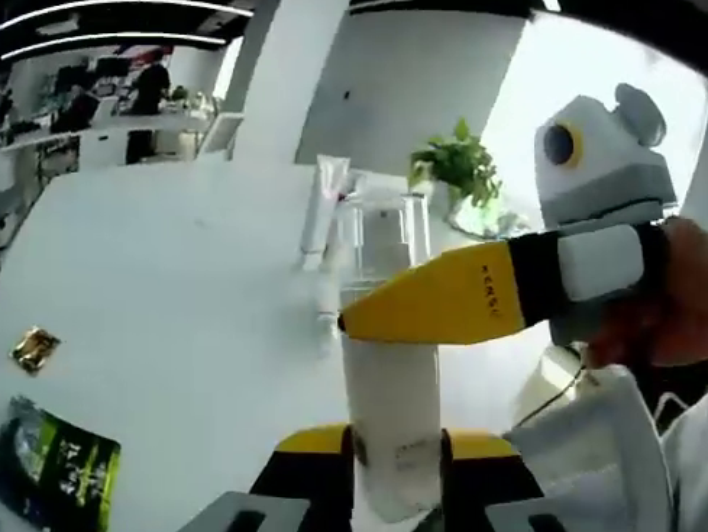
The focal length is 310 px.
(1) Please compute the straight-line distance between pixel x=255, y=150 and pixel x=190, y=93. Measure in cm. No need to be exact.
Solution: approximately 276 centimetres
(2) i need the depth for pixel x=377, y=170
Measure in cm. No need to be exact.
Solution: approximately 307 centimetres
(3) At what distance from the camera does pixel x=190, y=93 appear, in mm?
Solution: approximately 3947 millimetres
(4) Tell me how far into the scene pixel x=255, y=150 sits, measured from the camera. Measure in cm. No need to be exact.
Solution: approximately 274 centimetres
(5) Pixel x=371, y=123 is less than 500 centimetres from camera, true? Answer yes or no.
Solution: yes
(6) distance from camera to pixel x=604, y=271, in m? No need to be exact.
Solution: approximately 0.07 metres
